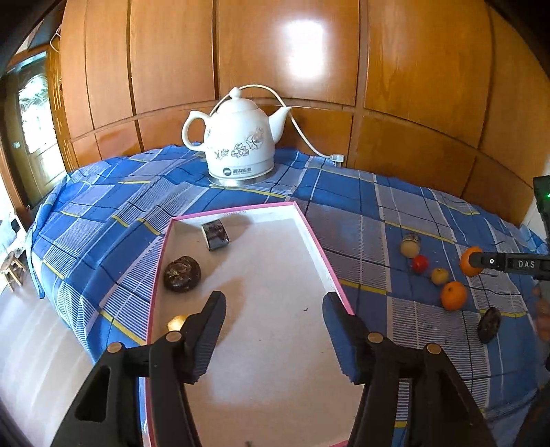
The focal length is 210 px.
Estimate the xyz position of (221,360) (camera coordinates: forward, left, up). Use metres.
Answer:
(0.167, 0.048, -0.110)

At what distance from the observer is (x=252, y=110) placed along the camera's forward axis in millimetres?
351

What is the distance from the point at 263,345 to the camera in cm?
17.9

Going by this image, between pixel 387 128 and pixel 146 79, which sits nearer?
pixel 387 128

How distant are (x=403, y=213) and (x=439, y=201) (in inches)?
6.62

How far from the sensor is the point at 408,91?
332 mm

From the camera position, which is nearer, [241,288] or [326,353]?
[326,353]

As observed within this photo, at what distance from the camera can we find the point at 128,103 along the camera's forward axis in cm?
53.2

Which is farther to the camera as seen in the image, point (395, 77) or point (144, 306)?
point (395, 77)

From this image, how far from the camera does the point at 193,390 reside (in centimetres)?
14.2

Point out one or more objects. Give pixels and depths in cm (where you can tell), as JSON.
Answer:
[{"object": "dark round fruit", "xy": [182, 273], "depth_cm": 21.4}, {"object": "pink-rimmed tray", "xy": [308, 233], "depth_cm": 26.1}, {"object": "pale floor", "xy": [30, 344]}, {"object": "white electric kettle", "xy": [238, 143], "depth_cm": 35.5}]

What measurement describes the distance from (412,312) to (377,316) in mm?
51

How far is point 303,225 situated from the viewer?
0.898ft

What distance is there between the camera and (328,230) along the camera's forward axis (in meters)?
0.31

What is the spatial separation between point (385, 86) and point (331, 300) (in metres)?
0.52

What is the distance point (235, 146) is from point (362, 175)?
0.30 meters

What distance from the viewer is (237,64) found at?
1.333 ft

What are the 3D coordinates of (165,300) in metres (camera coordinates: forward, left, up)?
(0.206, 0.120, -0.067)
